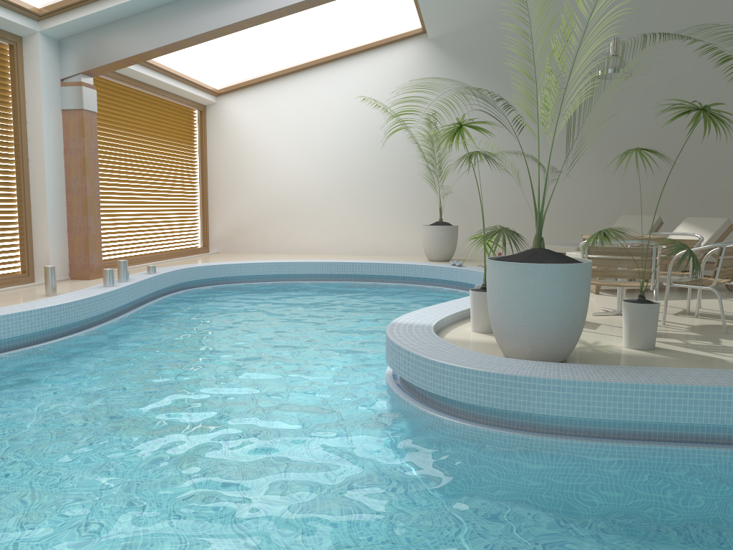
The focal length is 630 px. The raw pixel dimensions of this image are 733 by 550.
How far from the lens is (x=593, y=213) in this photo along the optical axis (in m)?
11.9

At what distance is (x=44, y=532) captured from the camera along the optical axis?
7.91 ft

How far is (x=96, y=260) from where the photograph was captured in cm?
846

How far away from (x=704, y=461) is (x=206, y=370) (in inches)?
131

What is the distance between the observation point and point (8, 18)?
7.19m

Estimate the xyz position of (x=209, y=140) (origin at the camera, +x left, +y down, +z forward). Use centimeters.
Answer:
(322, -277, 1302)

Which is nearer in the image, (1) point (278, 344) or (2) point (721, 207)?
(1) point (278, 344)

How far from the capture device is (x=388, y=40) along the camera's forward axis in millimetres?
12079

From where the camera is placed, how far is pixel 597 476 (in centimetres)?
294

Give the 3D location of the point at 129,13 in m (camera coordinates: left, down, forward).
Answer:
(2.91, -3.20, 7.79)

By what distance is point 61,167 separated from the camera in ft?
26.8

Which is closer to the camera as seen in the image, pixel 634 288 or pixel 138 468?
pixel 138 468

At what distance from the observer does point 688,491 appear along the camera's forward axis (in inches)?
110

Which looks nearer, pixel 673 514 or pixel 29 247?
pixel 673 514

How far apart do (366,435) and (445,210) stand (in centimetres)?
928

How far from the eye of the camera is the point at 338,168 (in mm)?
12624

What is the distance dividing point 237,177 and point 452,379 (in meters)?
10.2

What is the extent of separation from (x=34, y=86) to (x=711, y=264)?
27.5 ft

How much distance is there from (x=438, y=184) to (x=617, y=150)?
3466 mm

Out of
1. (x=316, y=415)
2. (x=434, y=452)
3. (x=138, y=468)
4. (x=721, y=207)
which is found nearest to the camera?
(x=138, y=468)

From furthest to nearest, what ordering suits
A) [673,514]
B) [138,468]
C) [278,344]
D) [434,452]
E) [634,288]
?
[634,288] > [278,344] > [434,452] > [138,468] > [673,514]

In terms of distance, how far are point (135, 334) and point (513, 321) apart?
383 cm

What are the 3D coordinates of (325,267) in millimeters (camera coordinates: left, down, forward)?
(673, -123, 10383)
